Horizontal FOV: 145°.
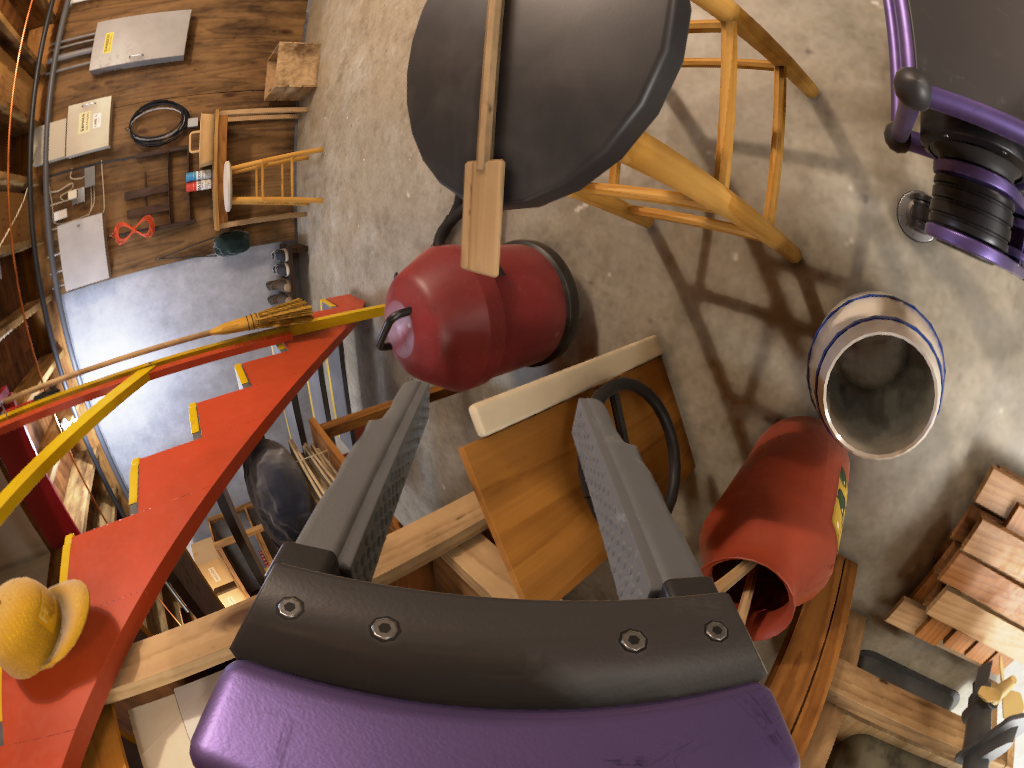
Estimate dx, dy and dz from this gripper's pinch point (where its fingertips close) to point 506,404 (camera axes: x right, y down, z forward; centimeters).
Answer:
(-0.4, 1.9, 41.6)

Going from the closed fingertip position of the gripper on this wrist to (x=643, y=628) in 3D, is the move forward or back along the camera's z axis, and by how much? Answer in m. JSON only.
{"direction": "back", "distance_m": 0.115}

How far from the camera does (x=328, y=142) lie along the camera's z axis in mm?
1974

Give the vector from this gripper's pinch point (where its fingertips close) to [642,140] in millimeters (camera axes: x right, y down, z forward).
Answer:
(102, -194, 89)

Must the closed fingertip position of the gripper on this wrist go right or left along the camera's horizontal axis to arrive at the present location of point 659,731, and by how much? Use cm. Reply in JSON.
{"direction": "right", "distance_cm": 2.3}

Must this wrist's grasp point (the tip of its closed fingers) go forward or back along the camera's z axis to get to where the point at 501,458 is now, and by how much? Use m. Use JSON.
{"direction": "forward", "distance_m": 0.404}

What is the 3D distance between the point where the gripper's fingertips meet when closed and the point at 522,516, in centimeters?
44.3

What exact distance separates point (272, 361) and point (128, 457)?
2510 millimetres

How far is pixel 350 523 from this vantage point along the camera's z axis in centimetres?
8.1

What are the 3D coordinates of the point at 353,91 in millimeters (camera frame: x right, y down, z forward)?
(-835, -1542, 1633)

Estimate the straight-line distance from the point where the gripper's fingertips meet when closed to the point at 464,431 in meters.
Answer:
1.484

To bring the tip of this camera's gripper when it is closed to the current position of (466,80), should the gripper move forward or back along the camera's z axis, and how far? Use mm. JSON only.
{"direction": "forward", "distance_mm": 129}

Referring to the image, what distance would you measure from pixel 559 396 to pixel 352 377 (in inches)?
83.50

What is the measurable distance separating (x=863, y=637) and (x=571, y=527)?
0.891 meters

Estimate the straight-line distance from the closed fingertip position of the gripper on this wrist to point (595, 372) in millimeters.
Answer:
577

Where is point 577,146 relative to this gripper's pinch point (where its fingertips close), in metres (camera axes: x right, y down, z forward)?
(0.049, -0.175, 0.078)

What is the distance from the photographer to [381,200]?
5.429 feet

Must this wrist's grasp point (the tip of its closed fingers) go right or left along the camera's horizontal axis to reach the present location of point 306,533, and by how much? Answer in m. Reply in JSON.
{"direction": "left", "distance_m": 0.040}

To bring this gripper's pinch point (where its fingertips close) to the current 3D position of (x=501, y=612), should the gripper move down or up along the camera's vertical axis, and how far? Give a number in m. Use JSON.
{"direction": "down", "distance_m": 0.025}

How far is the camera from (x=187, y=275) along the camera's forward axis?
2.218 metres
